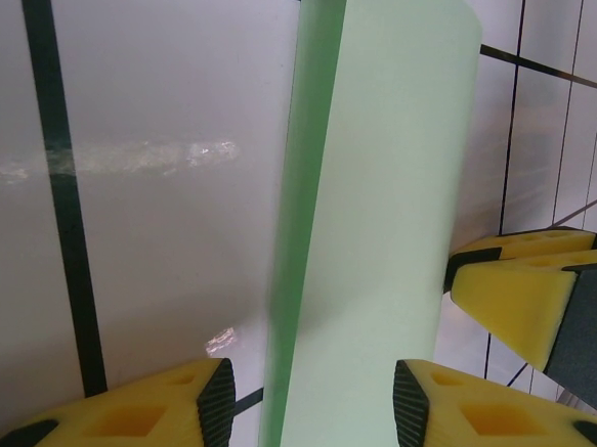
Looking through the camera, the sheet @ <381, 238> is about 132mm away.
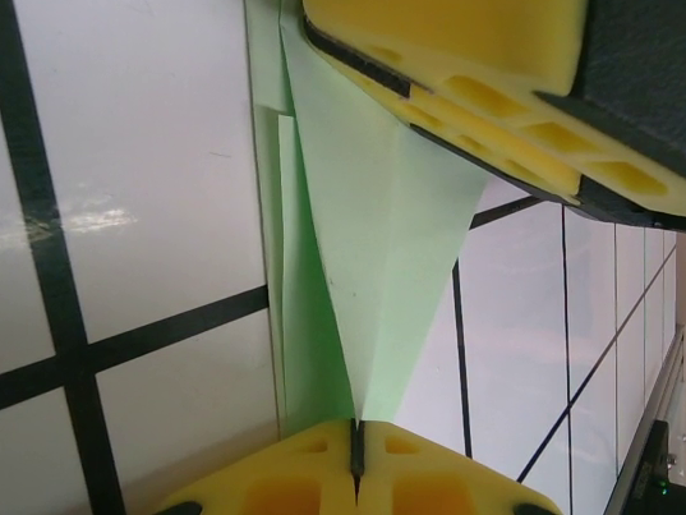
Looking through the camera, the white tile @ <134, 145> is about 68mm away.
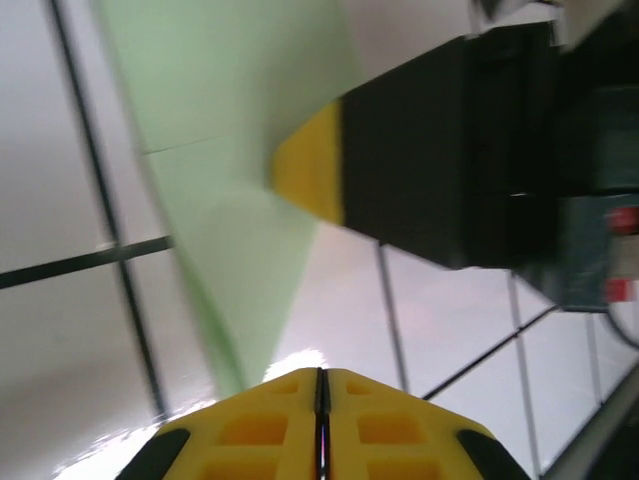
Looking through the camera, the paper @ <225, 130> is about 131mm away.
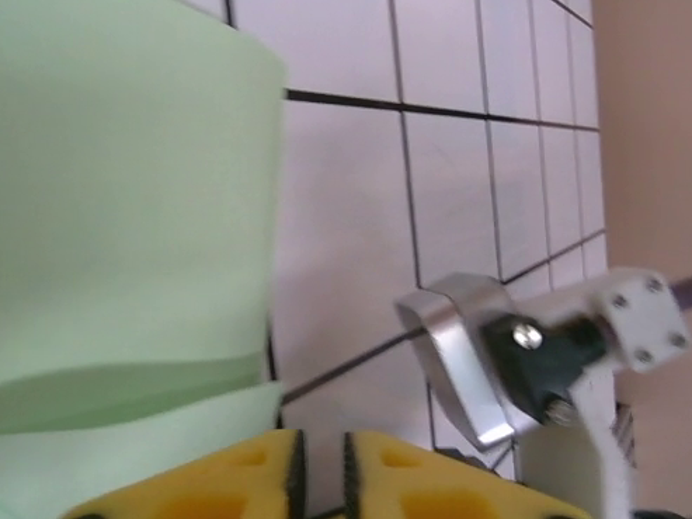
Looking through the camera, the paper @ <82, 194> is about 127mm away.
